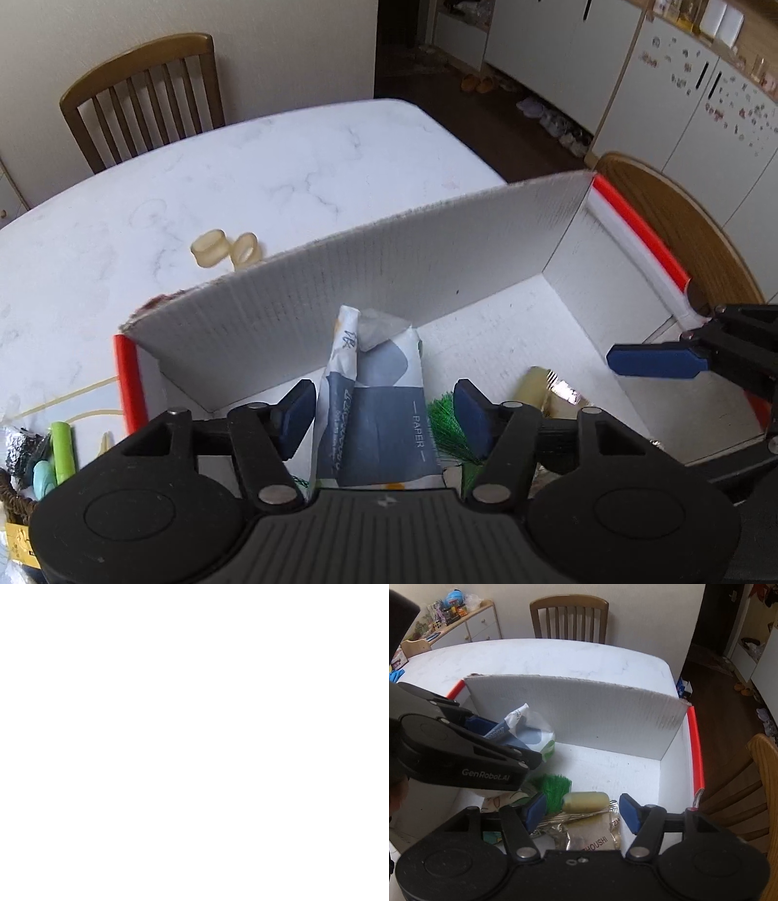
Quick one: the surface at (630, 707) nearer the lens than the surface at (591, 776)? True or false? True.
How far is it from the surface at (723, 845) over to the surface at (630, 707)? 0.167 meters.
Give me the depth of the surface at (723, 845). 0.049 meters.
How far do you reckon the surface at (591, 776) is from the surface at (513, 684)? 0.149 meters.
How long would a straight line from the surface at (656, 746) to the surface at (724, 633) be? 2.881 meters.
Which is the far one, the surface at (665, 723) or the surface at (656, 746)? The surface at (656, 746).
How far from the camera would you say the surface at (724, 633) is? 1.797 meters.
